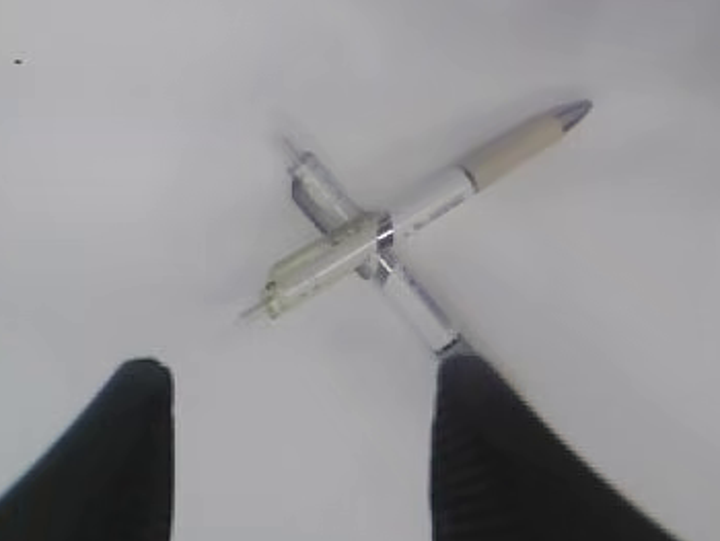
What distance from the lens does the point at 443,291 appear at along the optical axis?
37.1 cm

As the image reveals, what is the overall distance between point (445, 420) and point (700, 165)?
0.29 metres

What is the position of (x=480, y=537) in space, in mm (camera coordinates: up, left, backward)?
(-25, -11, -102)

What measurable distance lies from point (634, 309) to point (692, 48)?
9.7 centimetres

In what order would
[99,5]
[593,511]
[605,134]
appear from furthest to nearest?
[605,134] → [99,5] → [593,511]

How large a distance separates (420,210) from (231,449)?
0.11 meters

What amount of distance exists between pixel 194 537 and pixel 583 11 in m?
0.23

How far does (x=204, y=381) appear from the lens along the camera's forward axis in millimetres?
366

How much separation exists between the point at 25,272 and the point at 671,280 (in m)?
0.23

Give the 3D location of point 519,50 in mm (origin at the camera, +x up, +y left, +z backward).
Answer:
(79, -57, -364)

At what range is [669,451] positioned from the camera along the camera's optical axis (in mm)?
388

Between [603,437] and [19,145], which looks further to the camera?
[603,437]

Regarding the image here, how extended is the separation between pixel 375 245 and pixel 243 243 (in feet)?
0.16

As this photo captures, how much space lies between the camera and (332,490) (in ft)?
1.23

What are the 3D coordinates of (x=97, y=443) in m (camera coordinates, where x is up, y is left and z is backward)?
(-0.016, 0.025, -0.096)

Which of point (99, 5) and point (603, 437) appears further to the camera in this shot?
point (603, 437)

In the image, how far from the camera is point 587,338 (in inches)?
14.93

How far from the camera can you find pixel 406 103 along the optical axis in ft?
1.19

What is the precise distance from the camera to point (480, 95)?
36.4cm

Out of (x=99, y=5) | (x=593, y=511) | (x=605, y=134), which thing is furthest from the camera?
(x=605, y=134)

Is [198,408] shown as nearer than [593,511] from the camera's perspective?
No

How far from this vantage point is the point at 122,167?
35.3cm

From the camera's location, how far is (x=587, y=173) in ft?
1.22
